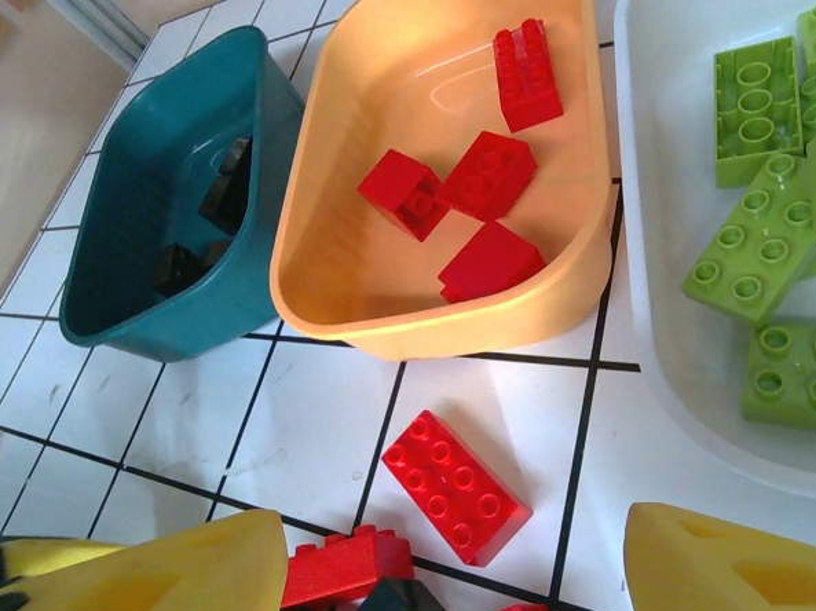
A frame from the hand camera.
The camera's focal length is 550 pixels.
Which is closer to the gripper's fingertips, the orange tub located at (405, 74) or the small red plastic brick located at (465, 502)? The small red plastic brick.
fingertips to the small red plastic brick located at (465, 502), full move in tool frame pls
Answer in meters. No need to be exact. Right by 0.01 m, then down by 0.09 m, then forward by 0.10 m.
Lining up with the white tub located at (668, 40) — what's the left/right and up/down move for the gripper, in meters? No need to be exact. Right by 0.11 m, then up by 0.08 m.
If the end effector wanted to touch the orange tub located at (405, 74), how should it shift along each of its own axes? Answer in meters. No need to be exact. Left by 0.03 m, then up by 0.07 m, then forward by 0.34 m.
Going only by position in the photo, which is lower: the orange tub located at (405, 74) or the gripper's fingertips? The gripper's fingertips.
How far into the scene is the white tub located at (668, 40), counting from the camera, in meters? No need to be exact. About 0.26 m.
